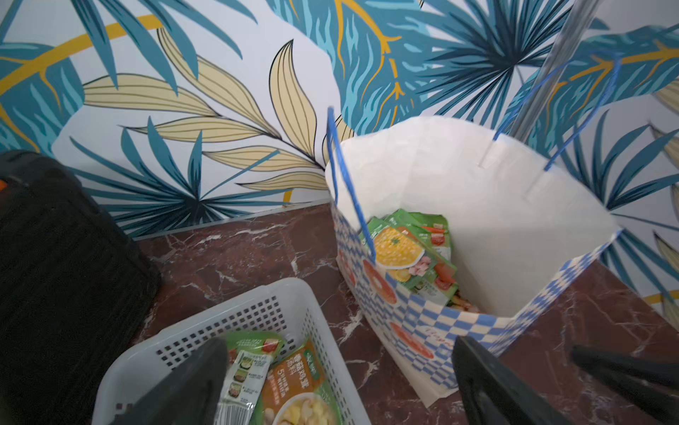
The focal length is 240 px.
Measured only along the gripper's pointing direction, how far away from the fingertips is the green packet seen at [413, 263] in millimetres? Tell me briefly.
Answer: 262 mm more.
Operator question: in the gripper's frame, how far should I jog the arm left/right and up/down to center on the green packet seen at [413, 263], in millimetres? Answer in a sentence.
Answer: In gripper coordinates, pointing the fingers straight at the green packet seen at [413, 263] calls for a shift of 128 mm right and 168 mm down.
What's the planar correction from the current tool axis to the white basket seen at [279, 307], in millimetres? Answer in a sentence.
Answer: To center the white basket seen at [279, 307] on the tool axis, the gripper moves 95 mm left and 210 mm down.
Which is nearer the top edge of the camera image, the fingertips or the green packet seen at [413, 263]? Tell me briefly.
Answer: The green packet seen at [413, 263] is closer to the top edge than the fingertips.
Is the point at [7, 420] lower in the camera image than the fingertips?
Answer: Yes.
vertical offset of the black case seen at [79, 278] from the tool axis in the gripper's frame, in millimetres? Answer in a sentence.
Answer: The up/down move of the end effector in its own frame that lines it up with the black case seen at [79, 278] is 127 mm down.
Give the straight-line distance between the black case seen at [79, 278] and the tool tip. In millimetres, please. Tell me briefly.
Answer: 409 mm from the fingertips.
